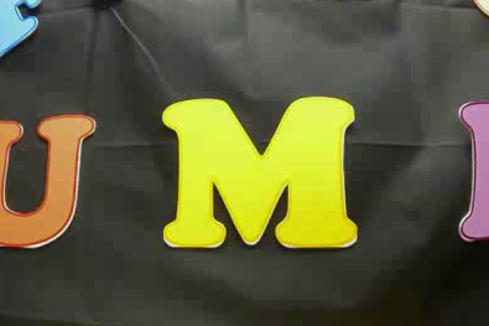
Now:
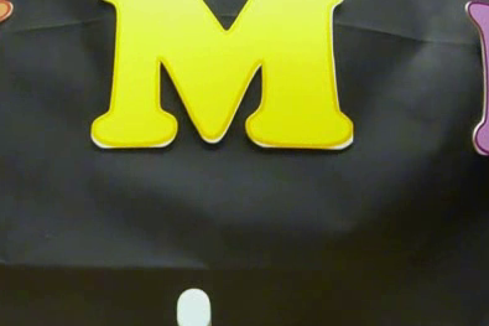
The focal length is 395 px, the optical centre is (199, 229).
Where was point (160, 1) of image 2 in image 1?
[211, 130]
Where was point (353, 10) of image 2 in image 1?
[362, 126]
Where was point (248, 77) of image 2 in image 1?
[277, 193]
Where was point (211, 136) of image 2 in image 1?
[250, 240]
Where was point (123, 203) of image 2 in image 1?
[187, 287]
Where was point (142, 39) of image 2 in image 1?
[199, 162]
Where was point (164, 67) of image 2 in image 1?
[215, 186]
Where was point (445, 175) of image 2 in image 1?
[433, 261]
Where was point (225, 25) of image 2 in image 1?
[261, 150]
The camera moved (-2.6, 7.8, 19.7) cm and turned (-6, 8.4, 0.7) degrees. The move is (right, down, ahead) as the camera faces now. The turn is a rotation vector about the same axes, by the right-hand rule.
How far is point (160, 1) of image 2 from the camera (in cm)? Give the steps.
Same point in image 1: (211, 130)
Lens distortion: too large to triangulate
Estimated depth ≈ 45.3 cm
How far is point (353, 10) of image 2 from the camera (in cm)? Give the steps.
Same point in image 1: (362, 126)
Lens distortion: too large to triangulate
Estimated depth ≈ 47.2 cm
